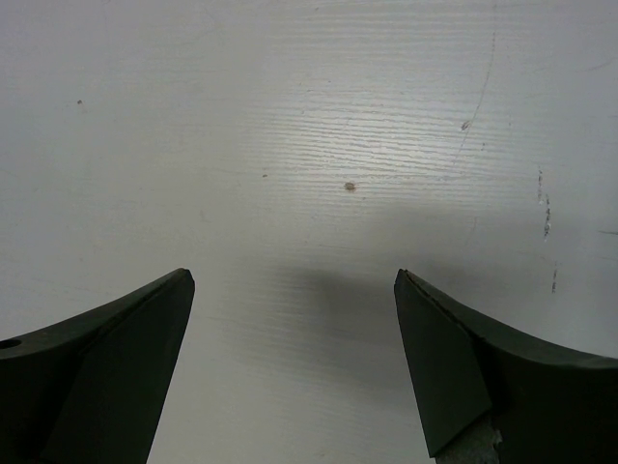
In the real scene, pixel (133, 364) and pixel (58, 192) are separated by 24 cm, point to point.
As far as I can tell, pixel (133, 364) is 10 cm from the camera.
The distance of pixel (450, 32) from pixel (510, 188) is about 9 cm.
Between pixel (58, 192) and pixel (510, 188), the nearer to the camera turns out to be pixel (510, 188).
The camera is separated from pixel (400, 28) by 21 cm.
From the lens, pixel (320, 50) is about 23 cm away.
Going straight from pixel (320, 50) to pixel (400, 28) covers 5 cm.
